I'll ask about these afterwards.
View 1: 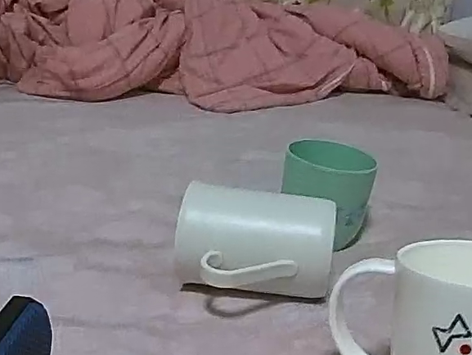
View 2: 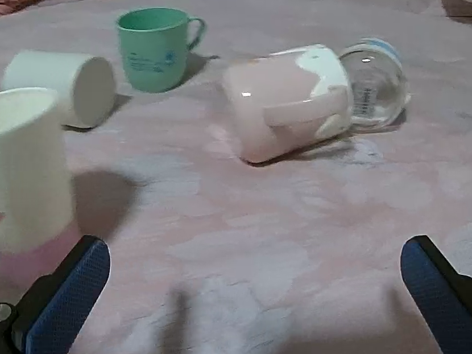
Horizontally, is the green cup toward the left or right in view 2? left
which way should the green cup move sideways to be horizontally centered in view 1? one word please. left
